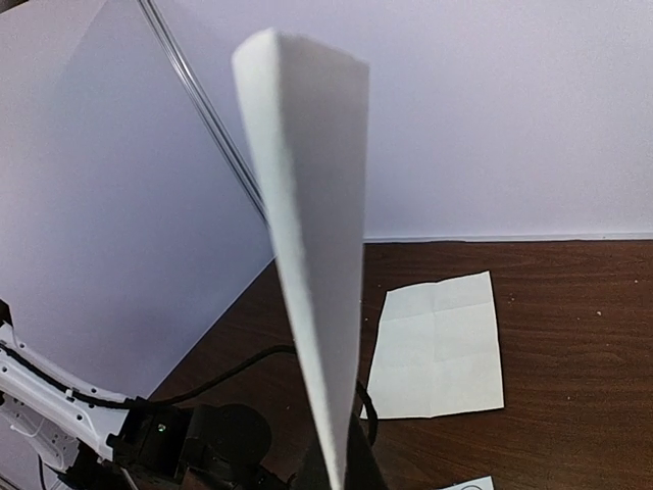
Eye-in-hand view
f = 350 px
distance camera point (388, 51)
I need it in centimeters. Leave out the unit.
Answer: 51.3
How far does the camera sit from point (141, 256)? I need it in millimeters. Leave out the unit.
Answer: 721
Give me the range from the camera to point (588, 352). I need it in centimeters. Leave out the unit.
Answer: 33.5
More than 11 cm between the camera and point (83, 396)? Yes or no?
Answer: Yes.
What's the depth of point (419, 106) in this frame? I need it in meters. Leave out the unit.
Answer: 0.548
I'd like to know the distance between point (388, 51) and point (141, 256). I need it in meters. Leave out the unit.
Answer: 0.673
